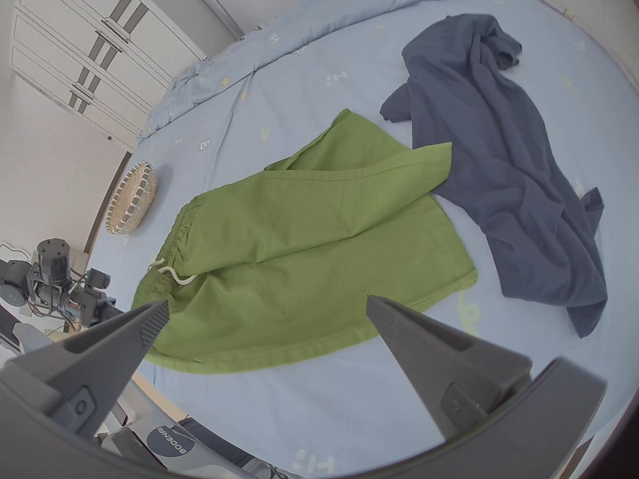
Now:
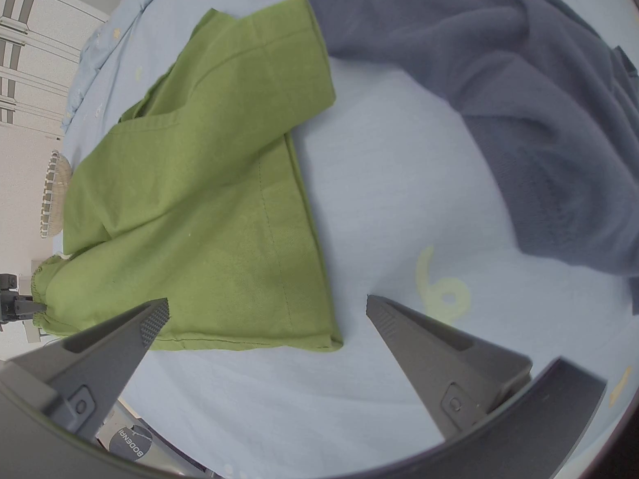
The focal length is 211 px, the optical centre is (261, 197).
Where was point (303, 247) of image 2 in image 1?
[410, 284]
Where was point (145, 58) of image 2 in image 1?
[273, 124]
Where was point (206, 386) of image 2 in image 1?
[315, 375]
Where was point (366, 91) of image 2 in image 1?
[446, 214]
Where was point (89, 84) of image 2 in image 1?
[182, 112]
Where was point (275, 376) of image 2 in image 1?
[378, 359]
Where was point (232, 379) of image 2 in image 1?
[343, 366]
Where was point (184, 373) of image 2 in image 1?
[292, 368]
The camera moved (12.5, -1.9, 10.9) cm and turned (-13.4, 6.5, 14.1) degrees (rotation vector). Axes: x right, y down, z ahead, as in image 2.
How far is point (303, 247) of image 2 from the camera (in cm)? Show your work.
In image 1: (410, 284)
Lens distortion: too large to triangulate
Estimated depth ≈ 10.6 cm
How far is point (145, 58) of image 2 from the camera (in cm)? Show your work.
In image 1: (273, 124)
Lens distortion: too large to triangulate
Estimated depth ≈ 29.5 cm
